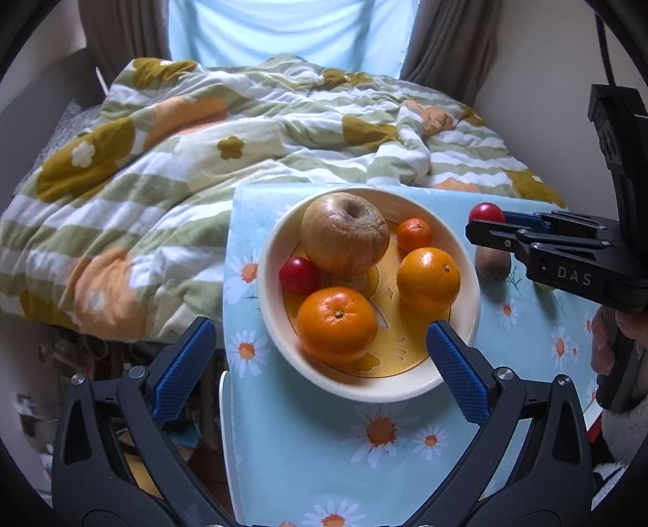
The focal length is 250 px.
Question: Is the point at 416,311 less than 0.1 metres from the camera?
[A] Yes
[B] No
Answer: [B] No

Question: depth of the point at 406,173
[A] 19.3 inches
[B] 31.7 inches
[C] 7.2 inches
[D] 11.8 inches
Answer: [A] 19.3 inches

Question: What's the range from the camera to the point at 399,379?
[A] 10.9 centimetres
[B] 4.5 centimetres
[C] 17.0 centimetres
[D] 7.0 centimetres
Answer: [C] 17.0 centimetres

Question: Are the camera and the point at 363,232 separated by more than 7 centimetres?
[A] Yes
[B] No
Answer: [A] Yes

